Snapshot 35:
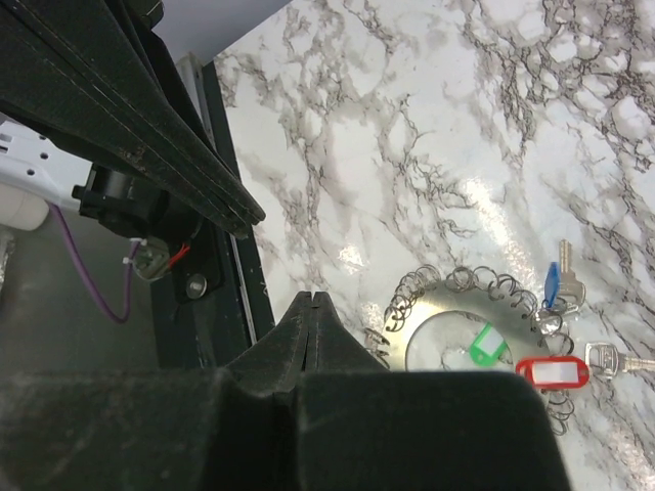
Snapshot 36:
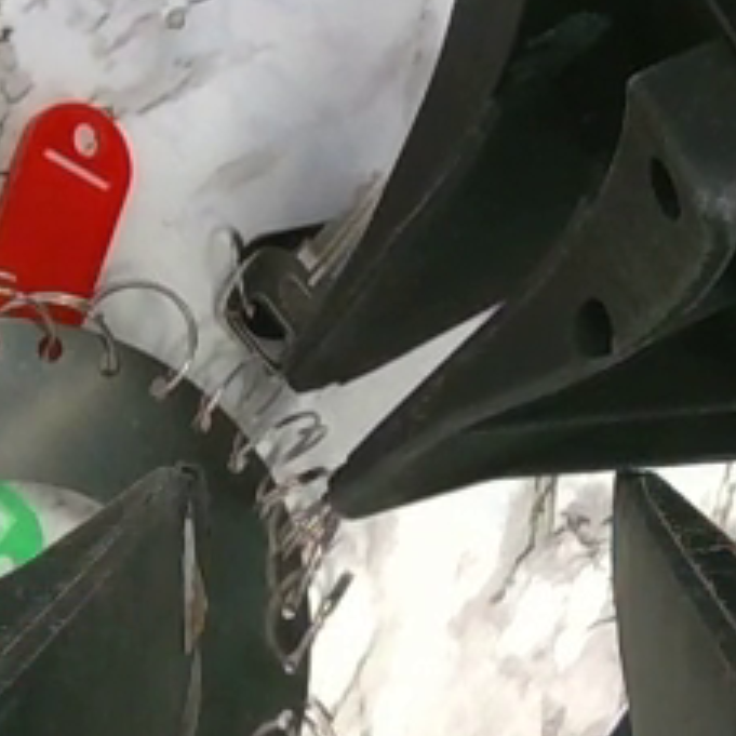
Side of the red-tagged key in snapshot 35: right.
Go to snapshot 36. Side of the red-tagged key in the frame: left.
